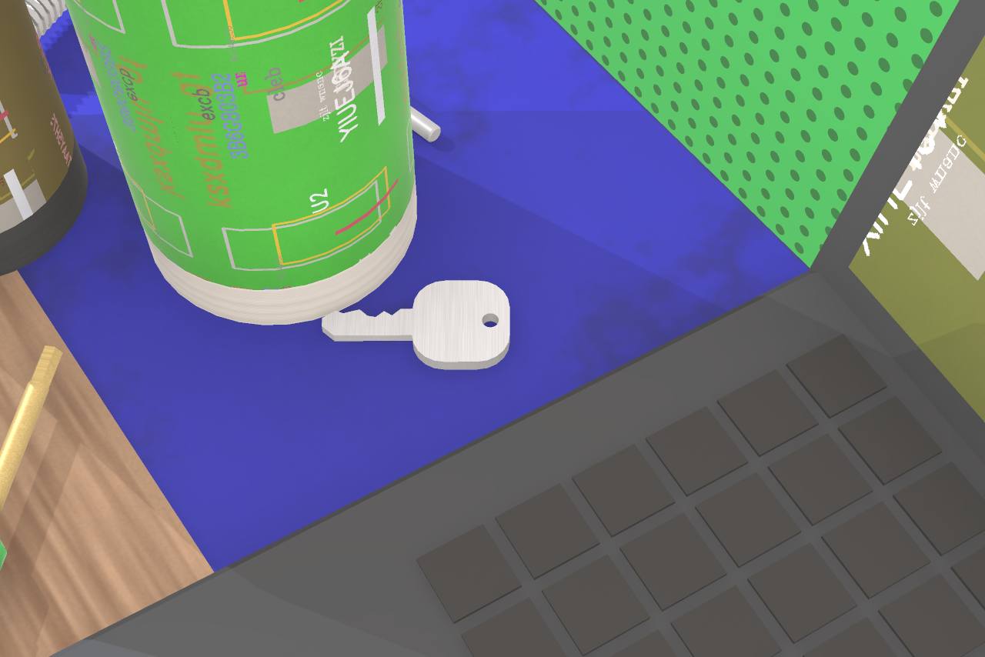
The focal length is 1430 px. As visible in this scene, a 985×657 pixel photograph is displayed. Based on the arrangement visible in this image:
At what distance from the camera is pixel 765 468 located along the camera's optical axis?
0.31 meters

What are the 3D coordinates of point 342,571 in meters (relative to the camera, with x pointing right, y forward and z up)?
(-0.031, 0.297, -0.050)

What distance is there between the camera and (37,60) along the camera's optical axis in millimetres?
327

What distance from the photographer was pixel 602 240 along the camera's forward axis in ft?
1.18

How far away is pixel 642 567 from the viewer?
0.971 ft

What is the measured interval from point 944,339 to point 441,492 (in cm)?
11.3

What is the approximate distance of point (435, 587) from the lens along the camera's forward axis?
0.963 ft

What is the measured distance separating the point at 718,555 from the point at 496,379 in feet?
0.23

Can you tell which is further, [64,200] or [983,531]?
[64,200]

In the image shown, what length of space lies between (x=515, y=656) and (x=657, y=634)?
29mm

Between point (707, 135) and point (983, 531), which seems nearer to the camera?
point (983, 531)

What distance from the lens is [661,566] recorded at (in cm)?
29.6

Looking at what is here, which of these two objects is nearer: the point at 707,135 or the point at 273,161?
the point at 273,161

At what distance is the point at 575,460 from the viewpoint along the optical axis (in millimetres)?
311

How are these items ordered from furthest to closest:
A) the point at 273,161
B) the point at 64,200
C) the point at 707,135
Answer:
the point at 707,135
the point at 64,200
the point at 273,161

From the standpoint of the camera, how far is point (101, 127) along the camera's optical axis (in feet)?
1.25

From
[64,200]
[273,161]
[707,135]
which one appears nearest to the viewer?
[273,161]

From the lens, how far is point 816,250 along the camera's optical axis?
78.0cm

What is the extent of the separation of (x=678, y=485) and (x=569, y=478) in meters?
0.02

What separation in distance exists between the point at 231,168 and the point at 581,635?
0.12m

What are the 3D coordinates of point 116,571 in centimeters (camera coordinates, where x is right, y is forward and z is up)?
(-8.1, 31.0, -5.3)

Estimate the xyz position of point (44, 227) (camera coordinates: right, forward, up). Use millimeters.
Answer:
(-110, 350, 25)

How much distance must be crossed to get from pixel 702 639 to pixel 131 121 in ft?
0.51
